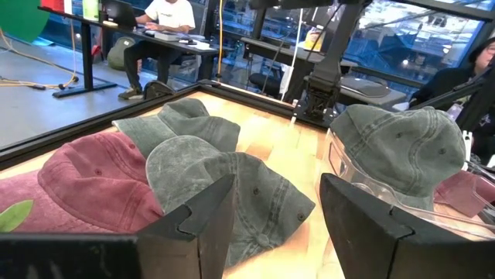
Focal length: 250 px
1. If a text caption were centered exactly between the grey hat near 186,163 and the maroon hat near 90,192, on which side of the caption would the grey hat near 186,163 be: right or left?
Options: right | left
right
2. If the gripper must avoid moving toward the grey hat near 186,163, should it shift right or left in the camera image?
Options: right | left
right
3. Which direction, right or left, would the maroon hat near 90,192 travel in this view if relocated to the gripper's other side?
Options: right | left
right
